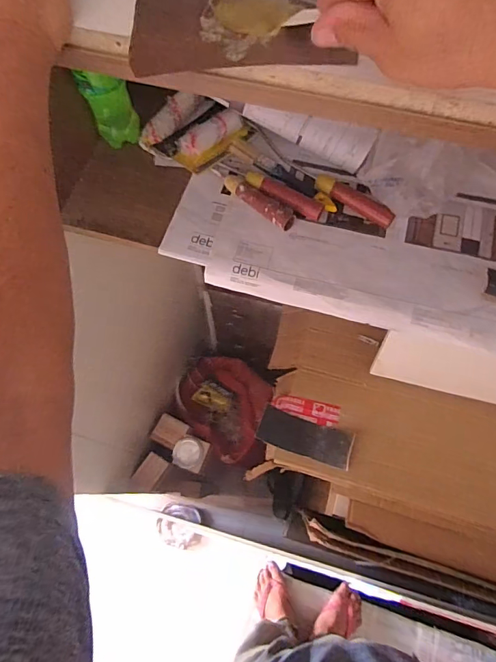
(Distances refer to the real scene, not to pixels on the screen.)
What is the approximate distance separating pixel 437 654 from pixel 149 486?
1.009 meters

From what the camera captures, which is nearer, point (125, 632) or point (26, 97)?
point (26, 97)

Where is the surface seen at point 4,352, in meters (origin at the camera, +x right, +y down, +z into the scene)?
(-0.127, 0.011, 0.217)

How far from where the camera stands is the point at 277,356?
1254 millimetres

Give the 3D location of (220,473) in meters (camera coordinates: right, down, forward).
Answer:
(-0.128, 0.660, 1.933)

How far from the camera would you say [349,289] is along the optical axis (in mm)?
554

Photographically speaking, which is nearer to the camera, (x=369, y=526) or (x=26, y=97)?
(x=26, y=97)

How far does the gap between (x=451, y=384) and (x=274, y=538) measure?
3.755ft

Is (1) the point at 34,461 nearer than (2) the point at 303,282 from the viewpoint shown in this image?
Yes

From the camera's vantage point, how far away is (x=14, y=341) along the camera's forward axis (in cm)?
22.2

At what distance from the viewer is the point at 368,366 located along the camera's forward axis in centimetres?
113.9

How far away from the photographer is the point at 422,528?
105.8 cm

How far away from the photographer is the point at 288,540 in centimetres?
180.2

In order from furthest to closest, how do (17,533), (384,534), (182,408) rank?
(182,408), (384,534), (17,533)

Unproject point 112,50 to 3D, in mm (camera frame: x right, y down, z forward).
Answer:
(-102, -211, 315)

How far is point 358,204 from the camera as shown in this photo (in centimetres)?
58.5

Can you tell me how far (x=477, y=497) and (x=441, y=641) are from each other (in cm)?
56.1

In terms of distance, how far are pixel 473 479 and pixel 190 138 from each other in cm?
104.2

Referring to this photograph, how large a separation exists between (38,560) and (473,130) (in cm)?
35.6

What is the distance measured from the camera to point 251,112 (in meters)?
0.586

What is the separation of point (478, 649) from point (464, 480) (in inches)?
24.00

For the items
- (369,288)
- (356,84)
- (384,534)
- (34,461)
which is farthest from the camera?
(384,534)

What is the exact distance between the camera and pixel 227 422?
1.638 meters
